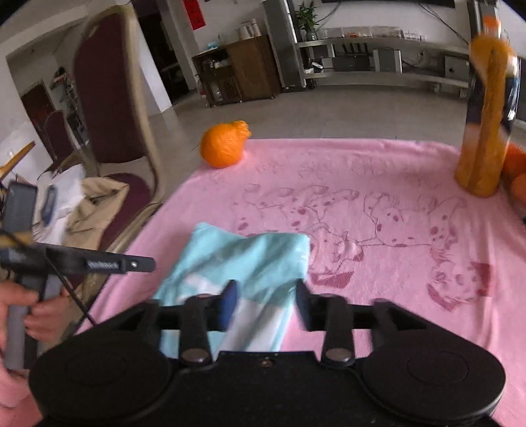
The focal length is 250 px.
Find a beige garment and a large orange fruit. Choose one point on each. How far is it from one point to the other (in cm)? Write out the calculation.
Beige garment: at (105, 194), depth ≈ 45.3 cm
Large orange fruit: at (223, 141), depth ≈ 47.0 cm
Gap across the image ≈ 29.0 cm
Depth gap = 47.0 − 45.3 = 1.7 cm
Total distance = √(gap across the image² + depth gap²) = √(29.0² + 1.7²) = 29.0 cm
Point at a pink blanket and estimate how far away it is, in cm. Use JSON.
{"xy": [388, 220], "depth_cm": 31.5}
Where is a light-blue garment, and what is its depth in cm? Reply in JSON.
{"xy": [265, 264], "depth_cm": 30.6}
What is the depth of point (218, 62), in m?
1.942
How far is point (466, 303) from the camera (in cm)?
20.0
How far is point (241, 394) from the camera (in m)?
0.043
